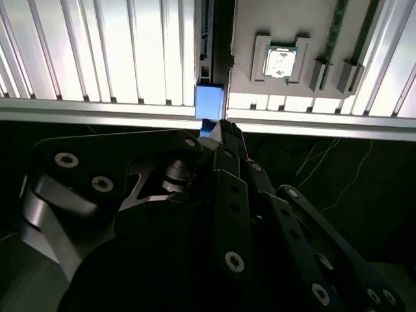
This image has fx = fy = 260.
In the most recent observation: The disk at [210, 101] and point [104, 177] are 13.0 cm apart.
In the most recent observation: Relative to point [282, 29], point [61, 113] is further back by 8.3 cm.
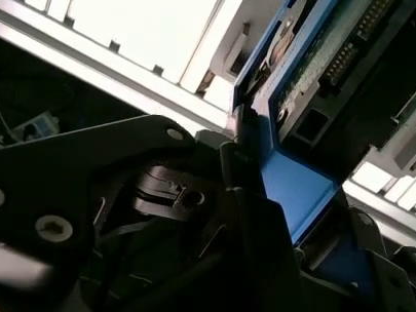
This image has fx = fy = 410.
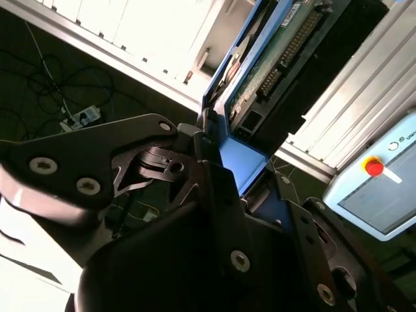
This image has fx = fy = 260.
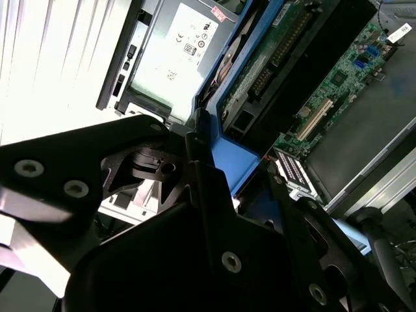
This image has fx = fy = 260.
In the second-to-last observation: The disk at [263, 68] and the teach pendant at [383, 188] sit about 51.7 cm from each other.
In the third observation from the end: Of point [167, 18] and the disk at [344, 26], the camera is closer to the disk at [344, 26].
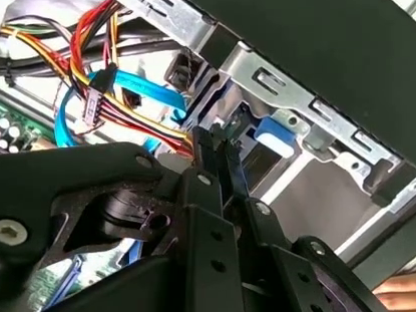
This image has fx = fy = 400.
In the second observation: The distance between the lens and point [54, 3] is 33.4 cm.
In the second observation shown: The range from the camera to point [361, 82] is 11.8 cm.
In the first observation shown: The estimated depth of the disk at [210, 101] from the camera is 19.2 cm.
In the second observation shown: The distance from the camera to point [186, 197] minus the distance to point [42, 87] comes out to -114.5 cm.
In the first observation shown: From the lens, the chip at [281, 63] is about 30.7 cm away.
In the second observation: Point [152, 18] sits 33.2 cm from the camera.
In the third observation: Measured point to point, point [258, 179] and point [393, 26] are 43.6 cm apart.
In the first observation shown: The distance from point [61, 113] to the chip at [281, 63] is 31.7 cm.
